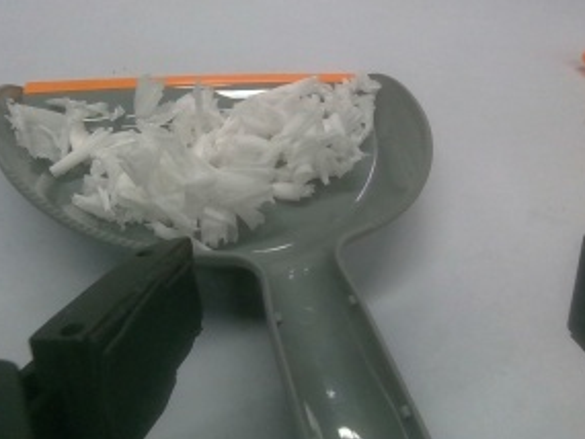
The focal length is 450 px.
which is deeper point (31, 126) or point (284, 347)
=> For point (31, 126) versus point (284, 347), the deeper object is point (31, 126).
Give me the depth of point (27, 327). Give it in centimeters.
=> Along the camera's viewing axis, point (27, 327) is 15.7 centimetres out.
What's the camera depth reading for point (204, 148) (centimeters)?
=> The range from the camera to point (204, 148) is 18.1 centimetres.
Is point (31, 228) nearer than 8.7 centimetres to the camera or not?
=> no
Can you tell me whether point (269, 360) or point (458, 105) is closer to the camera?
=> In the depth comparison of point (269, 360) and point (458, 105), the closer one is point (269, 360).
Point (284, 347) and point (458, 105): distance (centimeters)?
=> Taking depth into account, point (284, 347) and point (458, 105) are 21.1 centimetres apart.
